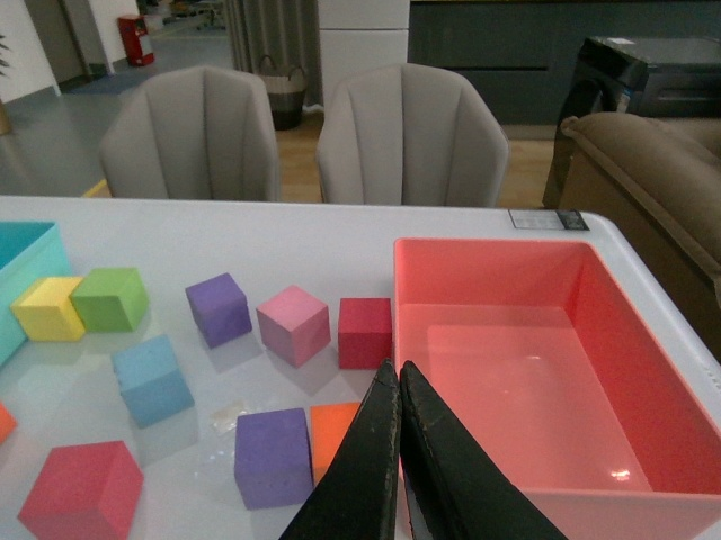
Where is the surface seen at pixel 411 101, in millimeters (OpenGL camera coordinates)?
(124, 425, -1093)

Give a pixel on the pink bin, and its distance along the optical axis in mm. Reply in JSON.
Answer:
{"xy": [675, 450], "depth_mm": 379}

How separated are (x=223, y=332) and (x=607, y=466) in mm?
444

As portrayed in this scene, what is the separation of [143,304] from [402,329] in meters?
0.358

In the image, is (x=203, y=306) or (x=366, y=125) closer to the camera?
(x=203, y=306)

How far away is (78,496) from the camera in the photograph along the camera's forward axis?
1.142ft

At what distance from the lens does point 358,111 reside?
1.102 m

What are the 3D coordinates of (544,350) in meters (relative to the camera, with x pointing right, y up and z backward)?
(0.226, -0.093, -0.551)

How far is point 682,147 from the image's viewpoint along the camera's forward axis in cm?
120.8

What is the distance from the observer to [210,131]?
1151mm

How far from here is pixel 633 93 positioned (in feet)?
5.266

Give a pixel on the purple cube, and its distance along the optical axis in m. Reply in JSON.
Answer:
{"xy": [269, 455], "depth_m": 0.374}

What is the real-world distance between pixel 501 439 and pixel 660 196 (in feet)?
3.095

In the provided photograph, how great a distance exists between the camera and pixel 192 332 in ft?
1.932

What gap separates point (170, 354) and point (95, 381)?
0.427 feet

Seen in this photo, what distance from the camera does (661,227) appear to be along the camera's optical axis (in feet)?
3.551

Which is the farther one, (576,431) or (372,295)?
(372,295)

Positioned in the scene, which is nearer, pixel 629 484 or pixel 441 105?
pixel 629 484

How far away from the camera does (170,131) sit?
1.155m

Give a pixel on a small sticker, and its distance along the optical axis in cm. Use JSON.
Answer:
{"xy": [548, 218], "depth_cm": 83.7}
